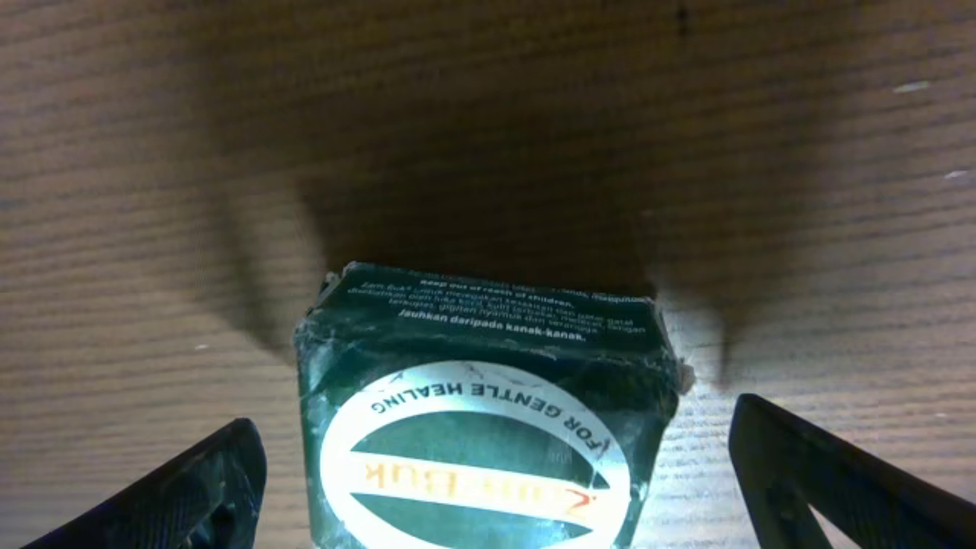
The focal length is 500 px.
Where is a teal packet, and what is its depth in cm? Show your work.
Pixel: (490, 388)
Opposite edges: (301, 405), (676, 405)
Size in pixels = 676 - 301 = 375 px
Real size ≈ 6.3 cm
Distance = focal length · real size / size in pixels = 500 · 6.3 / 375 = 8.4 cm
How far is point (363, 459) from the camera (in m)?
0.088
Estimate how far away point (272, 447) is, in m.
0.124
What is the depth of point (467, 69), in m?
0.085
